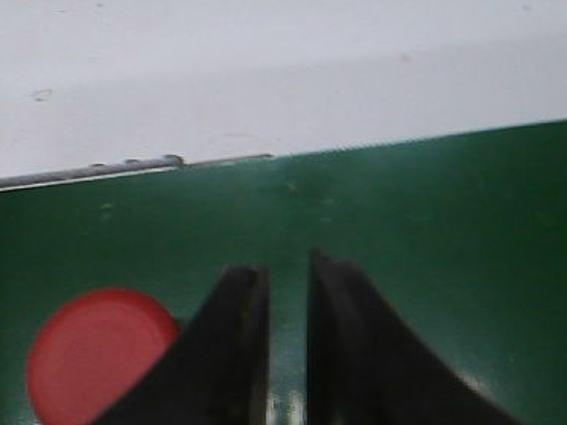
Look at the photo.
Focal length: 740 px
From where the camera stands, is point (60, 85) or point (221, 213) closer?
point (221, 213)
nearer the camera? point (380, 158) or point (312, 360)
point (312, 360)
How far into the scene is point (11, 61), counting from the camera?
36.7 centimeters
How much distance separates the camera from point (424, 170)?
27.5 centimeters
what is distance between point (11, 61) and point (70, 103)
4.0 centimeters
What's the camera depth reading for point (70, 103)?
35.9 centimeters
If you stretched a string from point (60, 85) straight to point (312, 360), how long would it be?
27.8 centimeters
